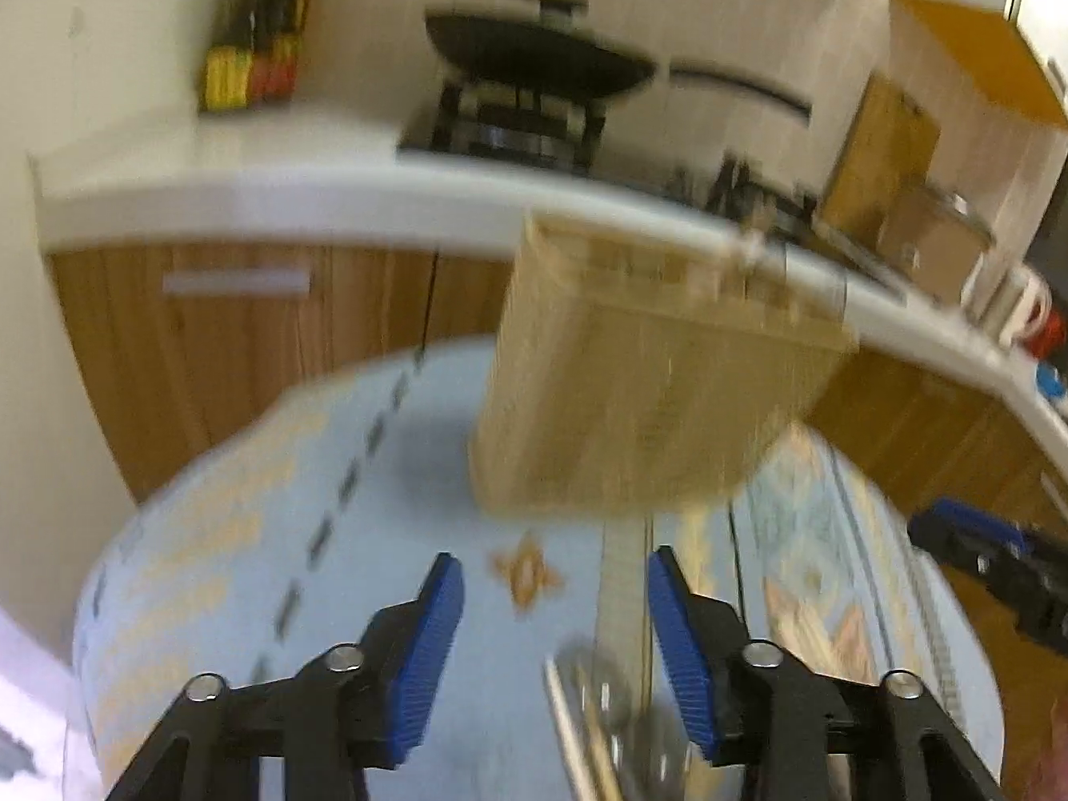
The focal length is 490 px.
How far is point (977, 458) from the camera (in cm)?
75.8
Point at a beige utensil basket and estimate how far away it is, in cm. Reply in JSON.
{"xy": [656, 385], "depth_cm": 21.4}
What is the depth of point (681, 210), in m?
0.46
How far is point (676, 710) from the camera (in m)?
0.21
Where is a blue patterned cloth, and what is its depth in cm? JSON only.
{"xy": [280, 553], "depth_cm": 20.8}
